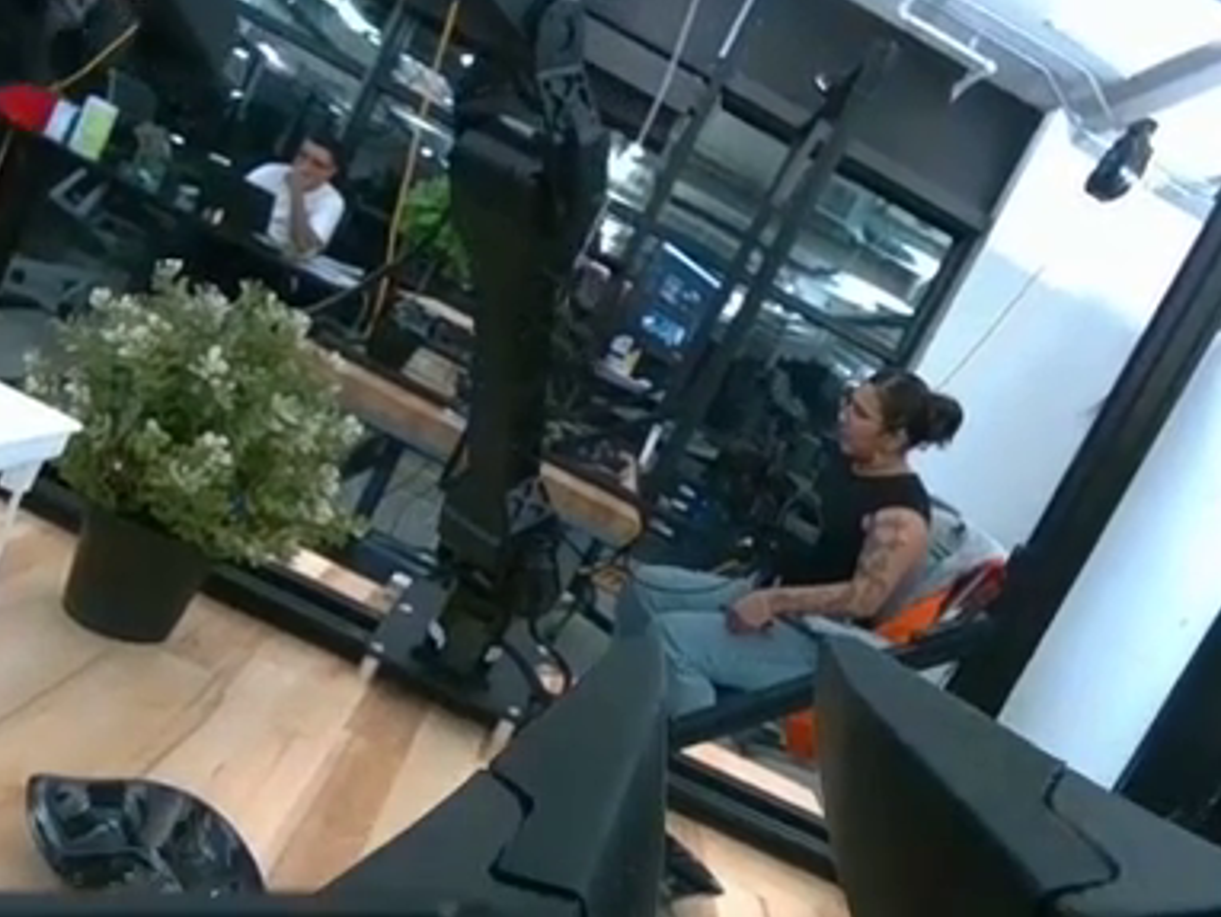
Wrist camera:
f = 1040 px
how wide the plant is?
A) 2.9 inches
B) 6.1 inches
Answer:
B
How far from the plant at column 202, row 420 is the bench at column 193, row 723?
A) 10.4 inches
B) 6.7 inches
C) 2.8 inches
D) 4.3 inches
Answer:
B
